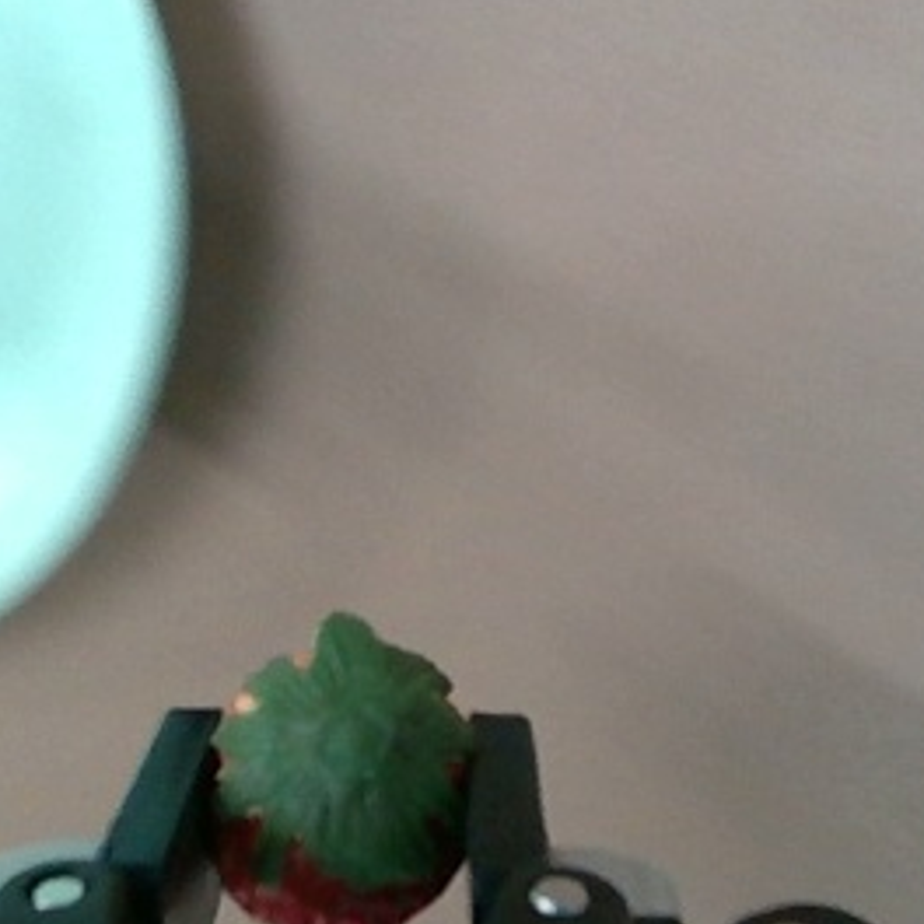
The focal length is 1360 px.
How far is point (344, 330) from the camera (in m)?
0.251
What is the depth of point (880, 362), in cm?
23.2
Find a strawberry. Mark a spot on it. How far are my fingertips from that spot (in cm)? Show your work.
Where the fingertips would meet: at (342, 843), depth ≈ 16.4 cm
Strawberry: at (337, 782), depth ≈ 13.8 cm
Ahead = object depth - fingertip depth = 13.8 - 16.4 = -2.6 cm
Right of the fingertips ≈ 0.1 cm
Down from the fingertips ≈ -1.6 cm
Total distance = √(ahead² + right² + down²) = √((-2.6)² + 0.1² + (-1.6)²) = 3.1 cm
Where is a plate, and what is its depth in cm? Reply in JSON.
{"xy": [1, 386], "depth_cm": 25.8}
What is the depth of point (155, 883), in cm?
12.5
